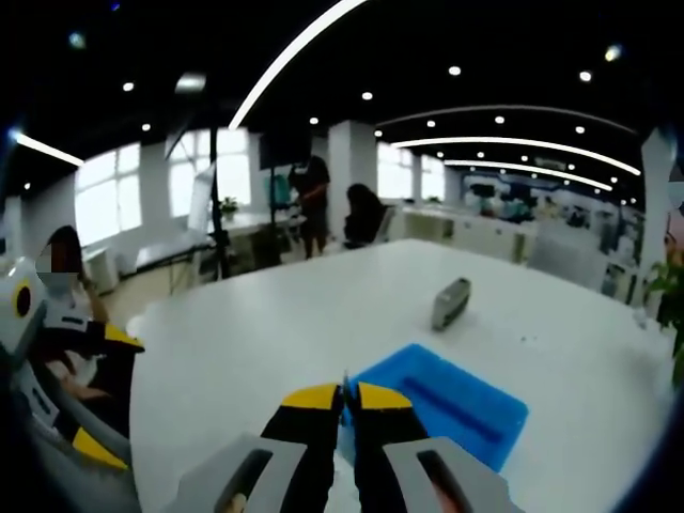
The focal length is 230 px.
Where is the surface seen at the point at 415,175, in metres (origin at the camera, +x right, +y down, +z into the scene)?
(1.773, -2.443, 5.125)

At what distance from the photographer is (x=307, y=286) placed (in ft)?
1.874

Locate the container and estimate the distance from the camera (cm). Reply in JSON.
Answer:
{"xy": [449, 406], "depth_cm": 21.4}

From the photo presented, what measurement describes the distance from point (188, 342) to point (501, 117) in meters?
4.204

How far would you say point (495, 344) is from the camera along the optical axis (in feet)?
1.040

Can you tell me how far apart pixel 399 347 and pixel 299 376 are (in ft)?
0.523

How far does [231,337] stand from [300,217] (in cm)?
202.1

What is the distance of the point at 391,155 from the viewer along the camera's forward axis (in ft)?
15.477

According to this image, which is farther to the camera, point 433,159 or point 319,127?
point 433,159

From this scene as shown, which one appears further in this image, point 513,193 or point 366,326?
point 513,193

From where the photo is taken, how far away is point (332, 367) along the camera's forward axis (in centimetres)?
30.2

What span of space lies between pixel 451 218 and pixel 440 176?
350.7 cm

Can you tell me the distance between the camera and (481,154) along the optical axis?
4197 mm

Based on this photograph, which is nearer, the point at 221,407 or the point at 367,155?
the point at 221,407

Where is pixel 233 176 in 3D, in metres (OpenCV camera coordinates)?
(-2.111, -1.832, 3.665)

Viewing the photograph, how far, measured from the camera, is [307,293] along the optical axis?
0.534 meters

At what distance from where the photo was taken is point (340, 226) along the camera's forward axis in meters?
4.162

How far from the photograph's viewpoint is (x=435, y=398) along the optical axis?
230 millimetres
